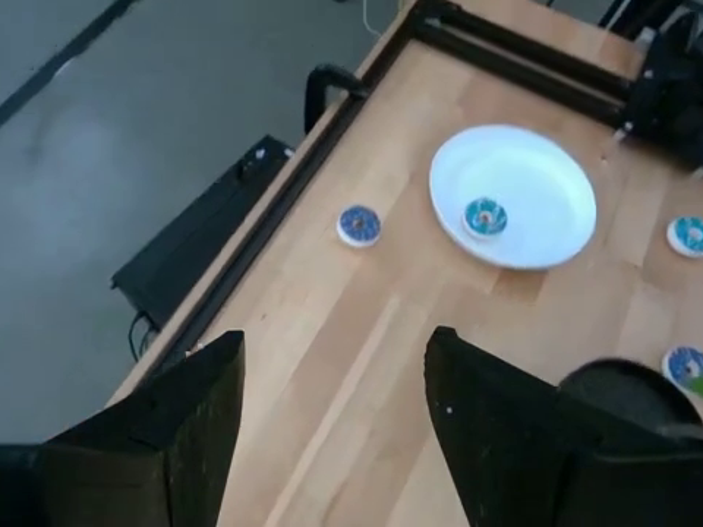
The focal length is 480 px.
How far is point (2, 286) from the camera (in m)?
1.35
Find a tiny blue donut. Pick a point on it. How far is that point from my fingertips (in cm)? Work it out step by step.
Where the fingertips would meet: at (339, 351), depth ~ 11.0 cm
Tiny blue donut: at (485, 214), depth ~ 53.9 cm
Ahead = object depth - fingertip depth = 53.9 - 11.0 = 42.9 cm
Right of the fingertips ~ 20.6 cm
Down from the fingertips ~ -8.1 cm
Total distance = sqrt(ahead**2 + right**2 + down**2) = sqrt(42.9**2 + 20.6**2 + (-8.1)**2) = 48.3 cm
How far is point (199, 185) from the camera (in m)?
1.53
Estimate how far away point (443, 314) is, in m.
0.51
